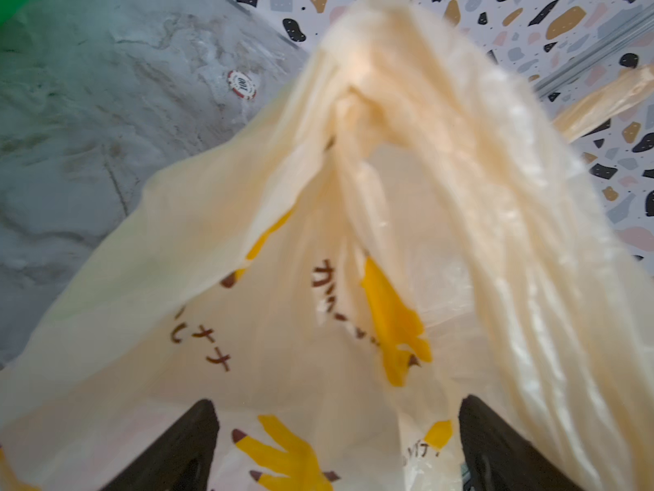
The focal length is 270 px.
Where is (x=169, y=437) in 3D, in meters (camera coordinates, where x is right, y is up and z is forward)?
(-0.041, -0.047, 0.071)

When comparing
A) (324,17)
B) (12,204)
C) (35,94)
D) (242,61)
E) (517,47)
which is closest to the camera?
(12,204)

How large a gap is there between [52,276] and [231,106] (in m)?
0.260

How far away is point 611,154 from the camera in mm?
587

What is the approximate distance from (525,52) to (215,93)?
66.7 centimetres

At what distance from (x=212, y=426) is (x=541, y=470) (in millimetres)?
91

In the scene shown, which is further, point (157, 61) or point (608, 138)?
point (608, 138)

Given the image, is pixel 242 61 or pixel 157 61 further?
pixel 242 61

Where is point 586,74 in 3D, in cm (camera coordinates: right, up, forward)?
(61.2, 37.6, 63.4)

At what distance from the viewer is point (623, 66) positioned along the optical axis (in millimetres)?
587

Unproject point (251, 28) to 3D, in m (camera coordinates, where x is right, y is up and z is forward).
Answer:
(-0.116, 0.315, 0.446)

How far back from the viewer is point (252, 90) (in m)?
0.403

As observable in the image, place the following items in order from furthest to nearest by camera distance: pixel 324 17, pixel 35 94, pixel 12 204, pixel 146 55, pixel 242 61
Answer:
1. pixel 324 17
2. pixel 242 61
3. pixel 146 55
4. pixel 35 94
5. pixel 12 204

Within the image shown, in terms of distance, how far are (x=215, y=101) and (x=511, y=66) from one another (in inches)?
26.26

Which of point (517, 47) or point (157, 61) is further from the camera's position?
point (517, 47)

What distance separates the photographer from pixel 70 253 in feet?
0.745

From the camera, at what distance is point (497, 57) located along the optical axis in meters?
0.609

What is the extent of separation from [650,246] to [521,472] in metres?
0.765

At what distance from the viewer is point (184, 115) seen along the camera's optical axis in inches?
12.85

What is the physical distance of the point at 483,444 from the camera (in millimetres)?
75

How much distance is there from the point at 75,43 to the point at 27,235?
18.5cm

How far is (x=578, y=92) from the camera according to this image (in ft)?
2.111

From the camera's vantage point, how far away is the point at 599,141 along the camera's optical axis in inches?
23.84
